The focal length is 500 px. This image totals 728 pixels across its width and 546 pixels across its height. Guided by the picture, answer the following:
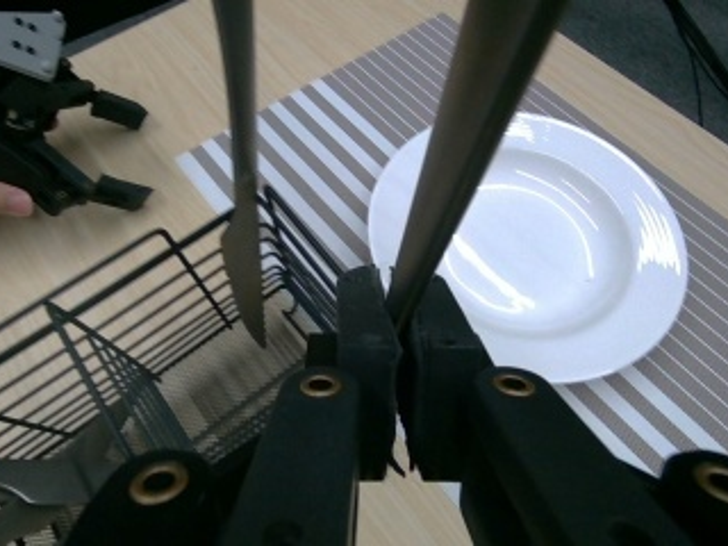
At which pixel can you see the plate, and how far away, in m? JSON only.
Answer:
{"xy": [565, 244], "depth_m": 0.366}

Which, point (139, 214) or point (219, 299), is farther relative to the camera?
point (139, 214)

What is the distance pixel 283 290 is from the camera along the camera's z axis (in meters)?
0.351

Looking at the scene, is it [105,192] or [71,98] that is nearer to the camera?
[105,192]

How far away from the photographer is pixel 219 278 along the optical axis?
0.354 meters

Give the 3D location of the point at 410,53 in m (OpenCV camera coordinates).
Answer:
(0.043, -0.205, 0.463)

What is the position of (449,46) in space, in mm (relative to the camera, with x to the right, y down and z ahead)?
(80, -214, 470)

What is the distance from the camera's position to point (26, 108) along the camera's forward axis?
30.5cm

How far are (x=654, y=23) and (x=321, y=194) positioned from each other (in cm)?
150.6

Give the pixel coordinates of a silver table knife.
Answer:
(242, 180)

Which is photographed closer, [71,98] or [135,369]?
[135,369]

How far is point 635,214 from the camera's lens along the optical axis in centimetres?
35.2

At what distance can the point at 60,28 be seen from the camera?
302 millimetres

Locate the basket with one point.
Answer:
(123, 331)

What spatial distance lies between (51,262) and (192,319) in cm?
12.6

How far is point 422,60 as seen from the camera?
0.460 metres

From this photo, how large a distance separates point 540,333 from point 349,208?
0.542 ft

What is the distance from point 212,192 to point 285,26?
20.2 centimetres

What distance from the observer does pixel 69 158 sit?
0.400 metres

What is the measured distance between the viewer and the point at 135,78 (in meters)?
0.443
